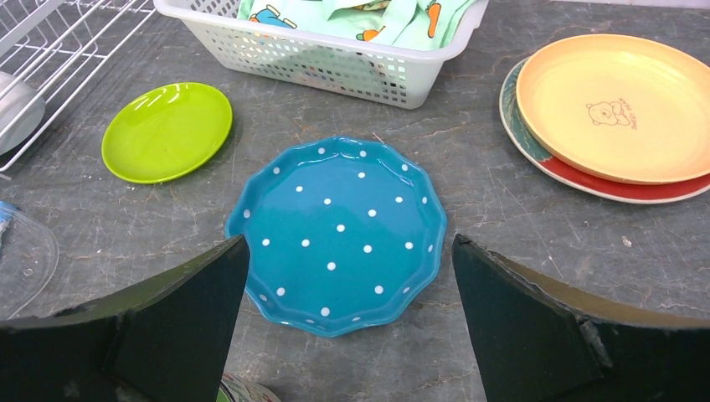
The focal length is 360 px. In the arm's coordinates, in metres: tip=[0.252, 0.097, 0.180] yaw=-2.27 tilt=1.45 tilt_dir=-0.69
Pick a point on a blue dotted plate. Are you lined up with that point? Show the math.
Blue dotted plate: pixel (338, 217)
Spot straight below the gripper: (366, 328)
Gap right in the image ~ -0.026 m
Gap up in the image ~ 0.105 m
Image right, in the arm's axes = (cos(yaw), sin(yaw)) = (cos(-2.27), sin(-2.27)) = (-0.644, -0.765)
Image up, in the arm's axes = (-sin(yaw), cos(yaw)) = (0.765, -0.644)
Move = gap right * image right + gap up * image up = -0.026 * (-0.644, -0.765) + 0.105 * (0.765, -0.644) = (0.097, -0.048) m
Target = tip + move = (0.252, 0.097) + (0.097, -0.048) = (0.349, 0.049) m
Distance to move = sqrt(0.097**2 + (-0.048)**2) = 0.108 m
Lined up (within 0.02 m)? 0.108 >= 0.02, so no
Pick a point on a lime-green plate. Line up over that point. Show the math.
Lime-green plate: pixel (166, 134)
Spot straight below the gripper: (366, 328)
Gap right in the image ~ -0.232 m
Gap up in the image ~ 0.228 m
Image right, in the arm's axes = (cos(yaw), sin(yaw)) = (cos(-2.27), sin(-2.27)) = (-0.644, -0.765)
Image up, in the arm's axes = (-sin(yaw), cos(yaw)) = (0.765, -0.644)
Move = gap right * image right + gap up * image up = -0.232 * (-0.644, -0.765) + 0.228 * (0.765, -0.644) = (0.324, 0.031) m
Target = tip + move = (0.252, 0.097) + (0.324, 0.031) = (0.576, 0.128) m
Distance to move = sqrt(0.324**2 + 0.031**2) = 0.325 m
Lined up already (within 0.02 m)? 0.325 >= 0.02, so no
